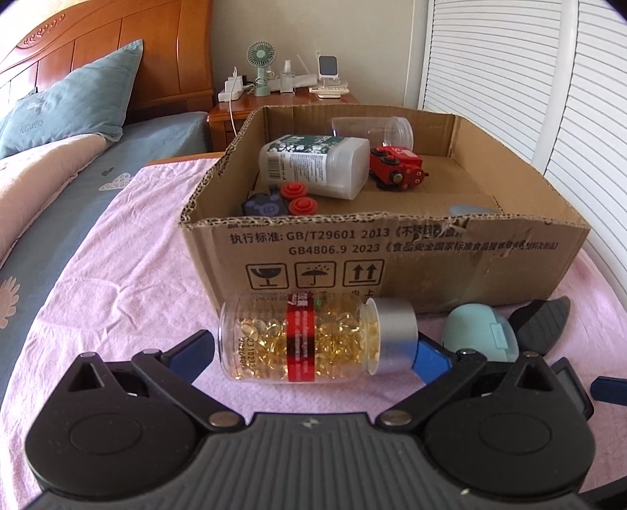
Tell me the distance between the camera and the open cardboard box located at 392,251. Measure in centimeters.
Approx. 13.6 cm
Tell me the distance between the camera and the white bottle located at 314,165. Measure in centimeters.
Approx. 21.9 cm
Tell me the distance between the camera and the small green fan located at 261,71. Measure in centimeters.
Approx. 85.3 cm
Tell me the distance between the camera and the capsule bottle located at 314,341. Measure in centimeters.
Approx. 12.2 cm
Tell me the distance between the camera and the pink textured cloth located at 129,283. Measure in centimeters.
Approx. 20.0 cm
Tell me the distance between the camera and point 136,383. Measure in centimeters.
Approx. 8.0 cm
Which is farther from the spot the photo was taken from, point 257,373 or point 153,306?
Point 153,306
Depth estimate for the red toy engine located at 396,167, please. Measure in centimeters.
Approx. 24.7 cm
